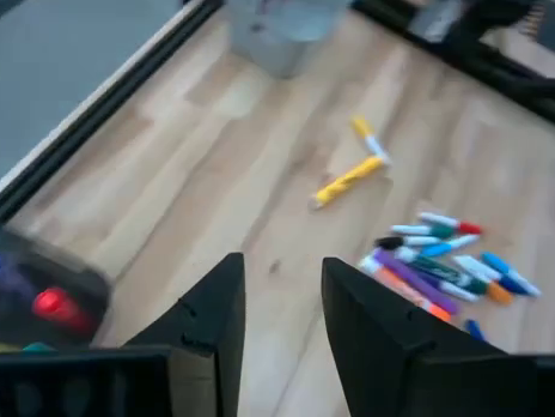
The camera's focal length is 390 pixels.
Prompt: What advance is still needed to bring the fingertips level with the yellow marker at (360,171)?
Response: 0.404 metres

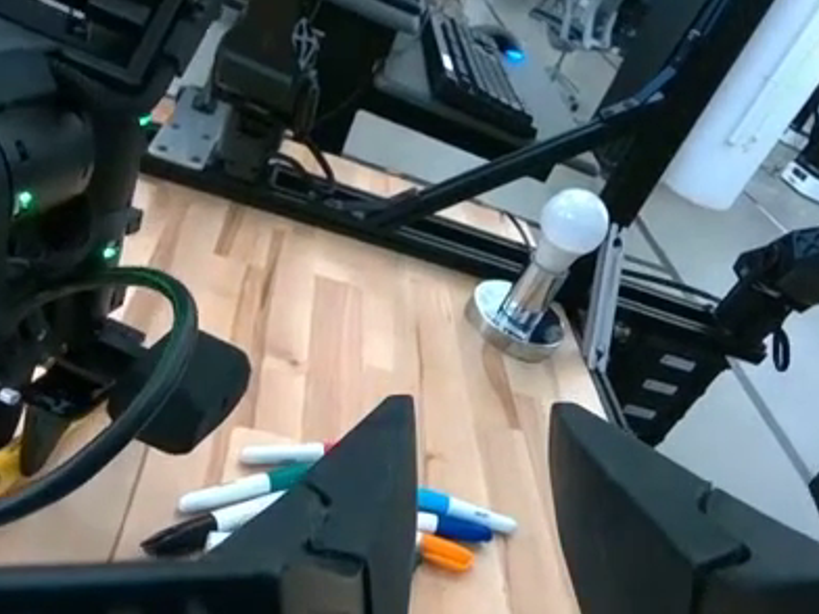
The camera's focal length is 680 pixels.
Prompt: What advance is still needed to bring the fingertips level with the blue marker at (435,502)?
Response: 0.266 metres

